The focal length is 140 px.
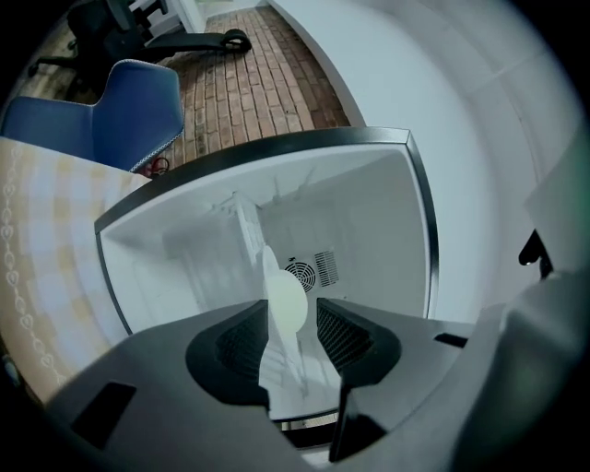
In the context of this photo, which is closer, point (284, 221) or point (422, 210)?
point (422, 210)

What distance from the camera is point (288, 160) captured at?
4.43 inches

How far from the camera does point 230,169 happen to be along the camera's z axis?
0.364 ft

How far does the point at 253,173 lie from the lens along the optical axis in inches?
4.73

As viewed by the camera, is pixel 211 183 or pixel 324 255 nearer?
pixel 211 183

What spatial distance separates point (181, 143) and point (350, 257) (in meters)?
0.825

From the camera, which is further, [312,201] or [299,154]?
[312,201]

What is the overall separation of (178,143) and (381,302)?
924mm

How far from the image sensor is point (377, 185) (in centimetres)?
16.1

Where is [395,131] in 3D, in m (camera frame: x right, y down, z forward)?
(0.114, -0.118, 0.115)

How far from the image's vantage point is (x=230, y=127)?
47.9 cm

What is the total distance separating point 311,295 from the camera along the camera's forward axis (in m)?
0.328

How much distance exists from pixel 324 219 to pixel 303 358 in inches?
12.78

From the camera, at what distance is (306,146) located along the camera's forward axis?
112 millimetres

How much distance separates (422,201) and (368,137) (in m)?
0.091

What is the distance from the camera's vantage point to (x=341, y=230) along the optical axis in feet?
1.060

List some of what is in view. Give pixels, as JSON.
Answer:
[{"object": "plate", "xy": [287, 297]}]

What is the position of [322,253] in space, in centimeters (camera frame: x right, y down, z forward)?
(6.5, 4.6, 32.4)
